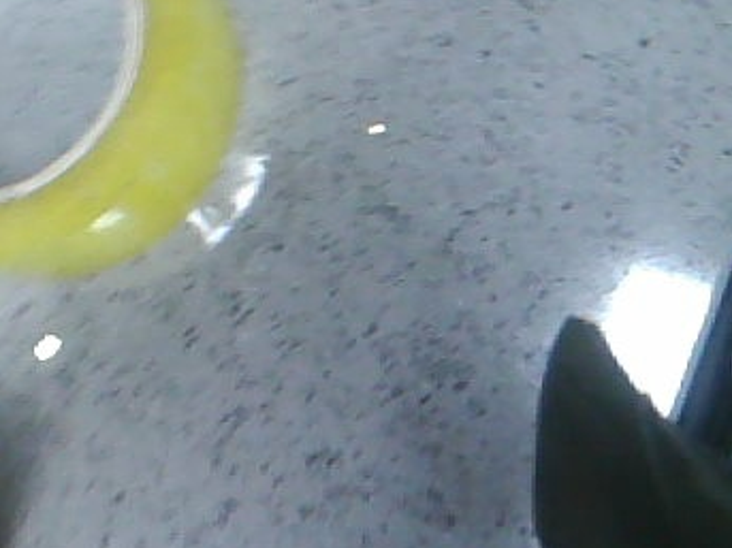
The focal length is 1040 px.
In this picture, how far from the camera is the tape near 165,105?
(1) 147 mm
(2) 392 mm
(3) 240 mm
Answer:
3
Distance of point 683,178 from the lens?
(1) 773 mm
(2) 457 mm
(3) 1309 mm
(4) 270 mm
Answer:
4
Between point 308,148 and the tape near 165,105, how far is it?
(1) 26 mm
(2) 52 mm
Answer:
2
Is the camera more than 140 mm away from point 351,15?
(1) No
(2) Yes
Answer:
2
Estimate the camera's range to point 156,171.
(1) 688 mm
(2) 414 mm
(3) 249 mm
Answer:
3
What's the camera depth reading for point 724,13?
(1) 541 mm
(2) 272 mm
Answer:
2
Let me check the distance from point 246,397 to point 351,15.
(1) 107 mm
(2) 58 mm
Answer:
1
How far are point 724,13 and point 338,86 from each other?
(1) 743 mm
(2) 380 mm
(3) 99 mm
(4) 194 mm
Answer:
3
